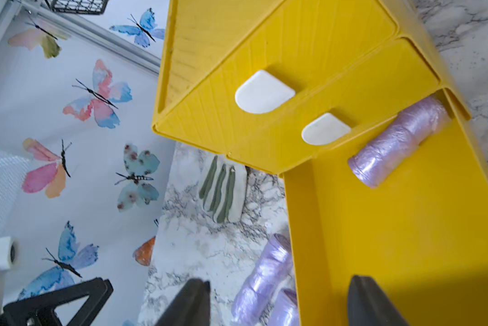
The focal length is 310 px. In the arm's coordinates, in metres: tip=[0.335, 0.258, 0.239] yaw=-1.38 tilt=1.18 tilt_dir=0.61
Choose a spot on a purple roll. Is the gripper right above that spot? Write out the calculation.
Purple roll: pixel (424, 118)
Going straight down, the gripper lands at: (481, 315)
Offset right in the picture ≈ 0.008 m, after correcting for the viewing angle (in raw pixels, the point is left of the landing spot)
Offset up in the picture ≈ 0.144 m
Picture right, in the arm's axes = (cos(yaw), sin(yaw)) = (cos(-1.38), sin(-1.38)) = (0.190, -0.982)
Picture up, in the arm's axes = (-sin(yaw), cos(yaw)) = (0.982, 0.190)
Move = offset right * picture right + offset up * picture up = 0.008 * (0.190, -0.982) + 0.144 * (0.982, 0.190) = (0.143, 0.020) m
Goal = tip + move = (0.335, 0.258) + (0.143, 0.020) = (0.478, 0.278) m
Length of the move = sqrt(0.143^2 + 0.020^2) = 0.144 m
Lined up (within 0.02 m)? 0.144 >= 0.02, so no
